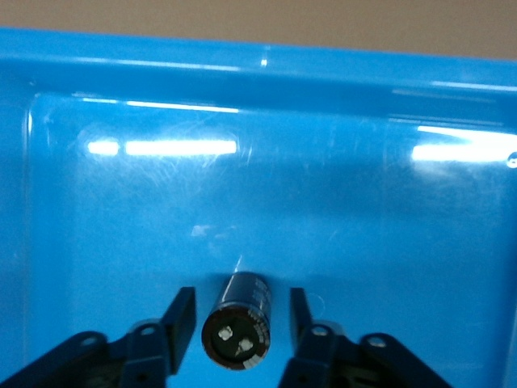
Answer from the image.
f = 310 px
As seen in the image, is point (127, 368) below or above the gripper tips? Point (127, 368) appears below the gripper tips in the image.
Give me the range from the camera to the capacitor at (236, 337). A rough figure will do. It's about 13 cm away.
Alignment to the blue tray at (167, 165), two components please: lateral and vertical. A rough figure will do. 4 cm left and 8 cm up, roughly.
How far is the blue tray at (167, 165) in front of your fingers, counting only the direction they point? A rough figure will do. About 2 cm, forward only.
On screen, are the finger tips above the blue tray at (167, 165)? No.
